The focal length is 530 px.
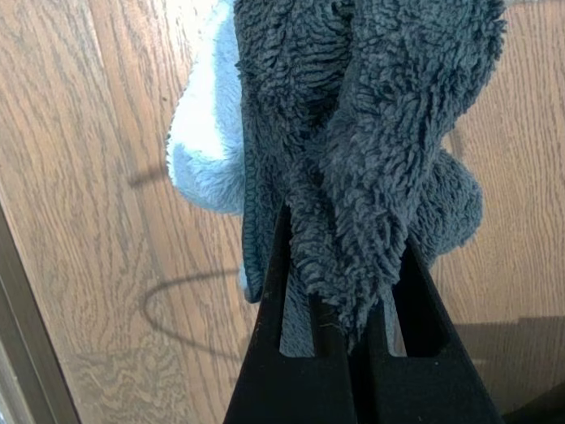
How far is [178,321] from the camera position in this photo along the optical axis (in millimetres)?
529

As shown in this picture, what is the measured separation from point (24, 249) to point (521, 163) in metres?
0.47

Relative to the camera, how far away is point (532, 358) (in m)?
0.52

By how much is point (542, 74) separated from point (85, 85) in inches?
14.72

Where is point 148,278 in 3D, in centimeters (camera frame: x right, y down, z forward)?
(-12.9, 6.5, 51.1)

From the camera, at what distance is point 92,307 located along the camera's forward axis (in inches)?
20.89

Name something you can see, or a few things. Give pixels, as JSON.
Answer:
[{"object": "cloth", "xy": [355, 84]}]

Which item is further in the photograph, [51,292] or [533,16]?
[51,292]

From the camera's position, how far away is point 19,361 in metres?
0.51

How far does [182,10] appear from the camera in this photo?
413mm

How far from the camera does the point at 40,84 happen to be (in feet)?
1.46

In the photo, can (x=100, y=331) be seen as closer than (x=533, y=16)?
No

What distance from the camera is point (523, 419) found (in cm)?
54.5

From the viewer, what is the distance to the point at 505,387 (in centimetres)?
53.6

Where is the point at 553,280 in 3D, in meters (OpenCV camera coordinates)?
(0.256, 0.065, 0.486)

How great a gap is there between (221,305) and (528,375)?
0.32 m

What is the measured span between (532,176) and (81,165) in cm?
39.6
